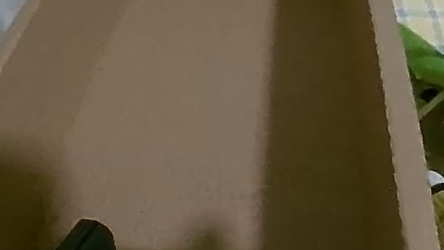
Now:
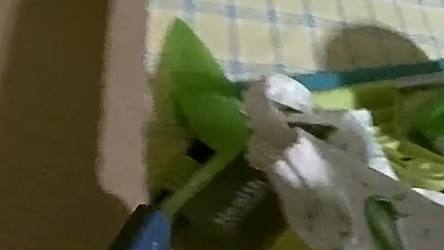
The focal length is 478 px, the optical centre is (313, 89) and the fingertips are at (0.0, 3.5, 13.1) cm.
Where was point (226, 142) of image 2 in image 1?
out of view
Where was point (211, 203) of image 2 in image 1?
[439, 116]
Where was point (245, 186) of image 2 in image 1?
out of view
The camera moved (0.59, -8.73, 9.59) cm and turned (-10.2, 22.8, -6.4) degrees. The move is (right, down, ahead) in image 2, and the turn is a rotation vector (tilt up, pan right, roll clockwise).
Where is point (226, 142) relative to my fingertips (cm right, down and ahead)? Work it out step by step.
Match in image 1: out of view, so can't triangulate
Estimated depth ≈ 23.1 cm
Right of the camera = (x - centre x) * depth / focal length = (226 - 313) * 23.1 / 478 = -4.2 cm
Down from the camera = (y - centre y) * depth / focal length = (142 - 89) * 23.1 / 478 = 2.6 cm
Offset = (right, down, depth) - fingertips = (-4.2, 2.6, 23.1) - (0.0, 3.5, 13.1) = (-4.2, -0.9, 10.0) cm
Between the fingers? no
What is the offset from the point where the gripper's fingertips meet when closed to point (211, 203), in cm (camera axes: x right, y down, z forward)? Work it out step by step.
Match in image 1: (439, 116)
Lens distortion: small
Without the rotation = (439, 116) rotated by (10.2, -22.8, 6.4) degrees = (247, 33)
Shift in y = 33 - 203 = -170 px
Pixels from centre = 33 - 89 = -56 px
Depth = (focal length * move down - pixels from centre * move ahead) / shift = (478 * (-8.73) - (-56) * 9.59) / (-170) = (-4172.94 - (-537.04)) / (-170) = -3635.9 / (-170) = 21.4 cm
Right of the camera ≈ -4.7 cm
Down from the camera ≈ 5.3 cm
Offset = (right, down, depth) - fingertips = (-4.7, 5.3, 21.4) - (0.0, 3.5, 13.1) = (-4.7, 1.8, 8.3) cm
Between the fingers? no
